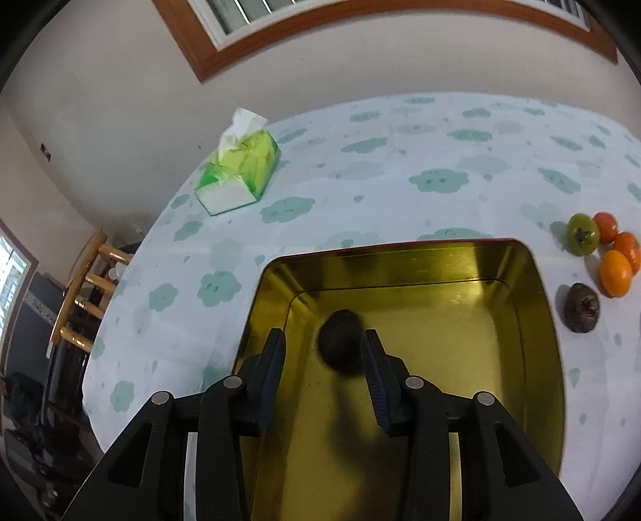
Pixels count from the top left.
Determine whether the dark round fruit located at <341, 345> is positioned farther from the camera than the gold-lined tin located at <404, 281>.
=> no
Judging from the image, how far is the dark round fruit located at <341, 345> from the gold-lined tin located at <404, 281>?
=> approx. 6.6cm
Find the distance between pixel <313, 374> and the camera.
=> approx. 16.2cm
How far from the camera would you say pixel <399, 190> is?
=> approx. 24.1cm
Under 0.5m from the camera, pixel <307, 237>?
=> yes
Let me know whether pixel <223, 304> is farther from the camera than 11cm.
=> yes
